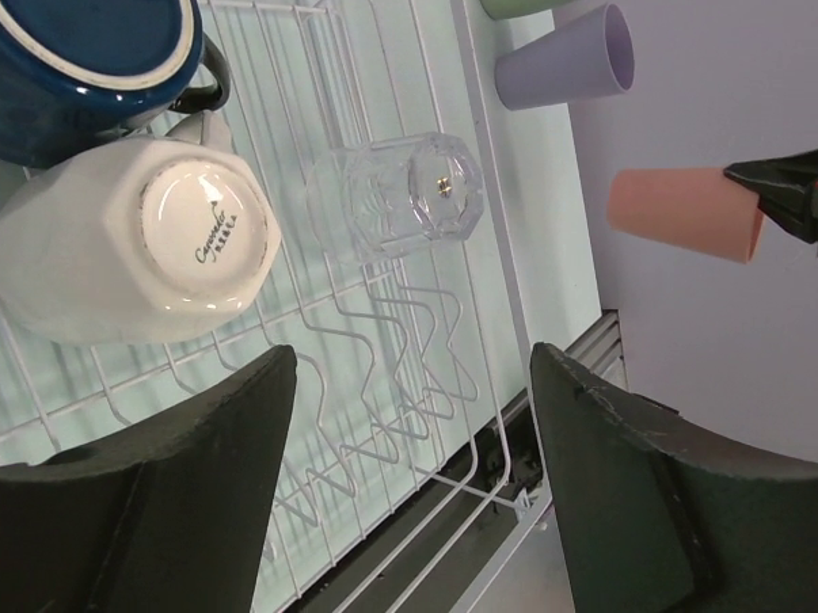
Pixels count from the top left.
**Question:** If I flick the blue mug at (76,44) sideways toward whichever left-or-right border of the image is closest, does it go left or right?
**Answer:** Left.

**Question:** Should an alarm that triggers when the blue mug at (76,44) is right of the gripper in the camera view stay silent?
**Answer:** Yes.

